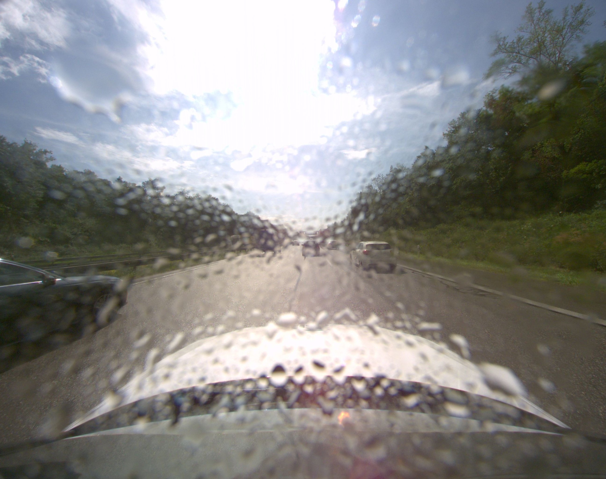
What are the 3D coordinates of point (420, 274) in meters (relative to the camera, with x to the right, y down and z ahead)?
(4.84, 1.53, 9.71)

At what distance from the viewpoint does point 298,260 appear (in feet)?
57.0

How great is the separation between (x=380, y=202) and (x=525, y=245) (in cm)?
3758

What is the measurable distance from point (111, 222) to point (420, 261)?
5111cm

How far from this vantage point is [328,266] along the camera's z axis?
12976 millimetres

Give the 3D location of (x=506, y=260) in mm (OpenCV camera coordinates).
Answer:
(11372, 1250, 12937)

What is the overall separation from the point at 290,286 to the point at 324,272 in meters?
3.60

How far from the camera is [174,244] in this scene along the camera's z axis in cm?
5469

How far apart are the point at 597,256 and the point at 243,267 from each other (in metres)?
15.5

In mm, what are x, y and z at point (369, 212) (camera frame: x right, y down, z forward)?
(16812, -6898, 61157)

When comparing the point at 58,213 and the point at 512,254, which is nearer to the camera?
the point at 512,254

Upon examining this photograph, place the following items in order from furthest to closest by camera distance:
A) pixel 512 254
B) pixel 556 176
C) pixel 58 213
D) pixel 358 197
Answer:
pixel 358 197 > pixel 58 213 > pixel 556 176 > pixel 512 254

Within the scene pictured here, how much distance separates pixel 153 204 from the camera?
200 feet

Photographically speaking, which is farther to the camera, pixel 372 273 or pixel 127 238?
pixel 127 238

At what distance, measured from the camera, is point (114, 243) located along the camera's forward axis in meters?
38.5

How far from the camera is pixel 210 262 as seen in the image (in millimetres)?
16597

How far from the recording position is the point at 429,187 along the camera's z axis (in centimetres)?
2849

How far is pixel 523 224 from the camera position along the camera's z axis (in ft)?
52.6

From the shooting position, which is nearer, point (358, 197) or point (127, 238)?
point (127, 238)

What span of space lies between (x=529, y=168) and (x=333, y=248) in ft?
77.0

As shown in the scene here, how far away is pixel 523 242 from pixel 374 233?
3926 centimetres

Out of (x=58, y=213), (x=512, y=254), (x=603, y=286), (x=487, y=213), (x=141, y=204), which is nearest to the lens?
(x=603, y=286)

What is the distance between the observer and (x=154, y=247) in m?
45.6
